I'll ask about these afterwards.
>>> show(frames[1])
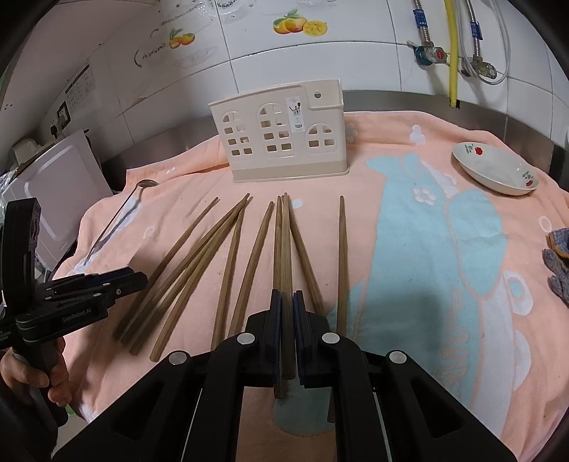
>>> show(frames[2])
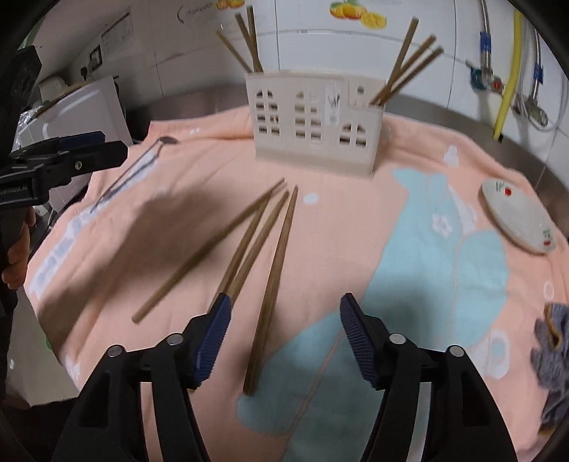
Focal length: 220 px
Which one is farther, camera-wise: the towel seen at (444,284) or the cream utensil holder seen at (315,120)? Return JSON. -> {"estimate": "cream utensil holder"}
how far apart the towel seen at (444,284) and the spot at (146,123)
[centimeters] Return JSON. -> {"estimate_cm": 72.7}
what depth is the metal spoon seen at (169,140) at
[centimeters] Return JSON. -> {"estimate_cm": 38.4}
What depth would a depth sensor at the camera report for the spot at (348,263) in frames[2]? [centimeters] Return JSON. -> {"estimate_cm": 19.5}
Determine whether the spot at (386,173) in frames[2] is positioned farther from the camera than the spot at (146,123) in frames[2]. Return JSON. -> {"estimate": false}
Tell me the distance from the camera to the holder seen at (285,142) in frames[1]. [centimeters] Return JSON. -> {"estimate_cm": 28.8}
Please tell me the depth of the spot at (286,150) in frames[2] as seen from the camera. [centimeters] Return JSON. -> {"estimate_cm": 30.5}
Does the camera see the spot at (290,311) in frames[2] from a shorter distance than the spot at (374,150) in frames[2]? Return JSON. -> {"estimate": true}
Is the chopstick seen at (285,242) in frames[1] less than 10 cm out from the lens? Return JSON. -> {"estimate": false}
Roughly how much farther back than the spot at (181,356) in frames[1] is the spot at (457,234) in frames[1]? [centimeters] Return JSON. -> {"estimate_cm": 11.6}
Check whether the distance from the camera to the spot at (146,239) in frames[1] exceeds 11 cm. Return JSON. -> {"estimate": true}
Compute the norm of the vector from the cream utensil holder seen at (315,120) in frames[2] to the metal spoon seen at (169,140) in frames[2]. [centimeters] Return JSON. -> {"estimate_cm": 31.8}
